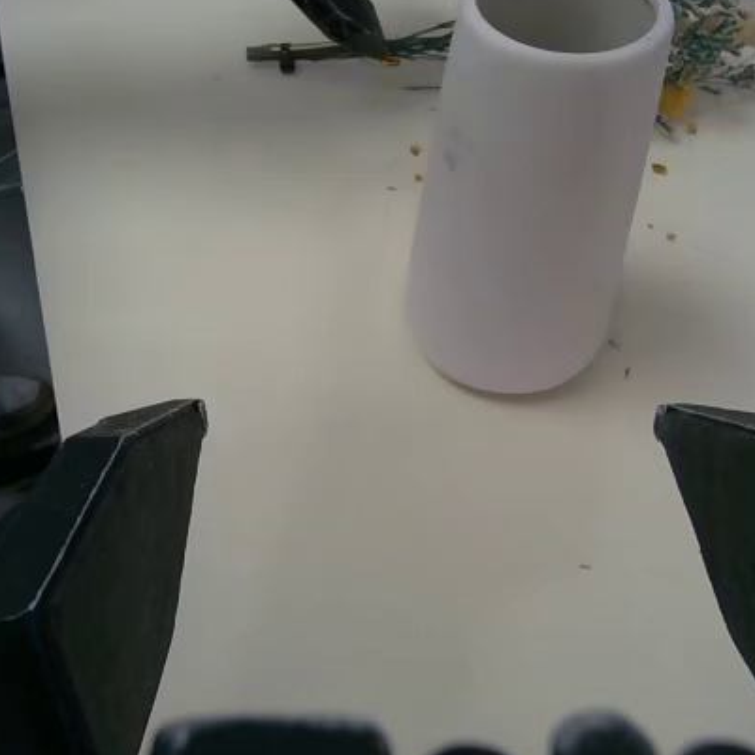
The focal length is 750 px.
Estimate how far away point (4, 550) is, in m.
0.062
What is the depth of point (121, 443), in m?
0.076
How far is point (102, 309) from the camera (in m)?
0.316
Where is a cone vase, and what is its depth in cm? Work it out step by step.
Pixel: (543, 257)
Endpoints: (428, 150), (637, 198)
Apparent size = sqrt((637 - 428)**2 + (198 - 150)**2) = 214 px
Physical size ~ 6.7 cm
Distance = focal length * physical size / apparent size = 750 * 6.7 / 214 = 23.5 cm
